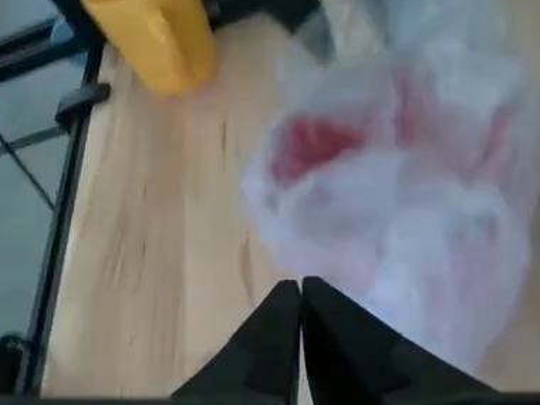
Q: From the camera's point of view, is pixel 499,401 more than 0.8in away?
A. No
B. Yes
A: B
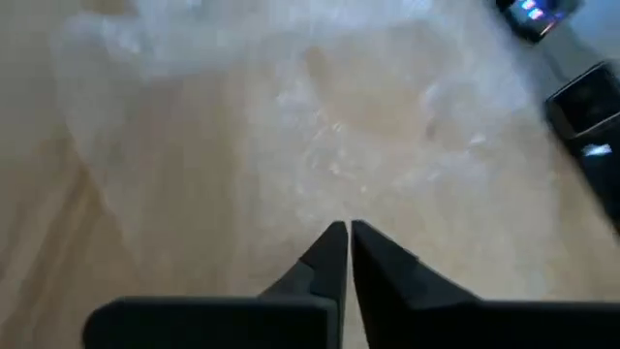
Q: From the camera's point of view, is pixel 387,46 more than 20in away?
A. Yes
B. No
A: B
